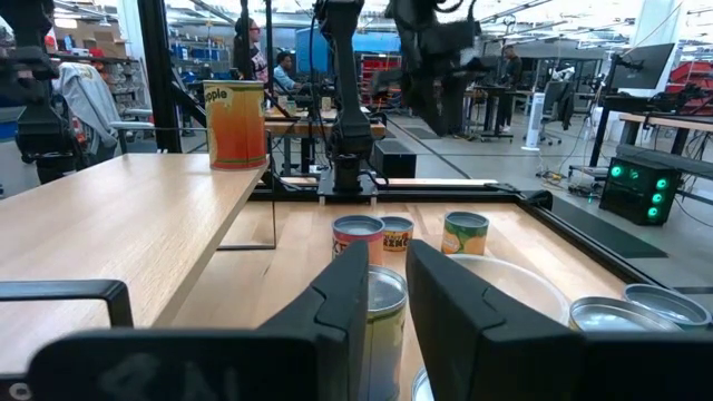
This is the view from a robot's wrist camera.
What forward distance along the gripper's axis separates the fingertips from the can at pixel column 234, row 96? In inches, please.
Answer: 13.4
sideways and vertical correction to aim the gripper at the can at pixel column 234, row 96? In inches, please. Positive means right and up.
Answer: -6.0, +0.9
